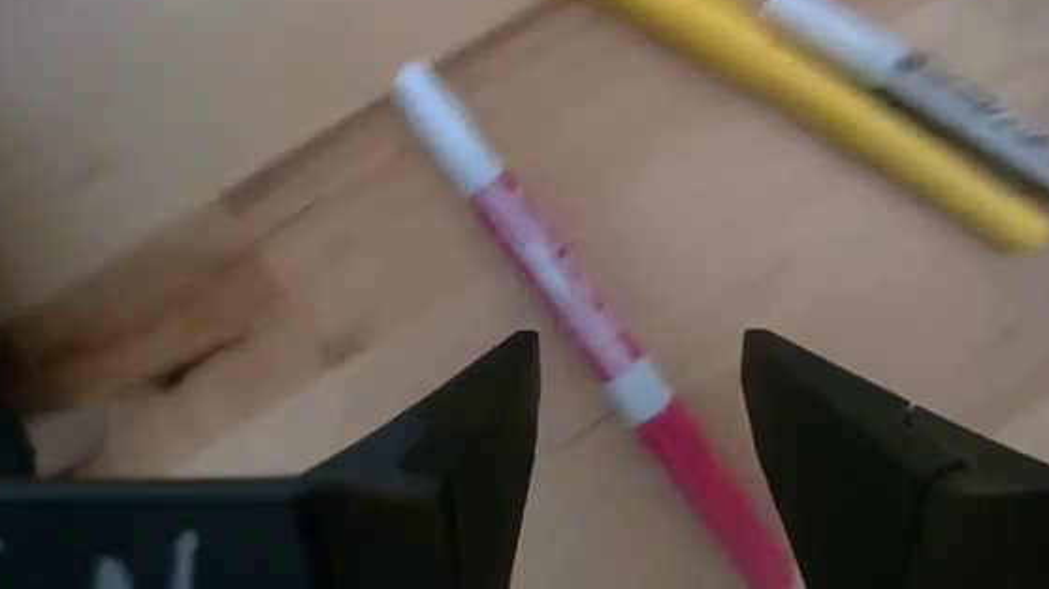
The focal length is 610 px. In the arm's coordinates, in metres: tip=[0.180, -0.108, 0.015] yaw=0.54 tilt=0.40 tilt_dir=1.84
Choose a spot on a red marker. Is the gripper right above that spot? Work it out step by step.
Red marker: pixel (550, 279)
Where the gripper would land: (624, 345)
Error right in the image ≈ -0.016 m
Error up in the image ≈ 0.014 m
Image right, in the arm's axes = (cos(yaw), sin(yaw)) = (cos(0.54), sin(0.54)) = (0.858, 0.514)
Image up, in the arm's axes = (-sin(yaw), cos(yaw)) = (-0.514, 0.858)
Move = error right × image right + error up × image up = -0.016 × (0.858, 0.514) + 0.014 × (-0.514, 0.858) = (-0.021, 0.004) m
Target = tip + move = (0.180, -0.108) + (-0.021, 0.004) = (0.159, -0.104) m
Length of the move = √((-0.021)² + 0.004²) = 0.021 m
Lined up (within 0.02 m)? 0.021 ≥ 0.02, so no
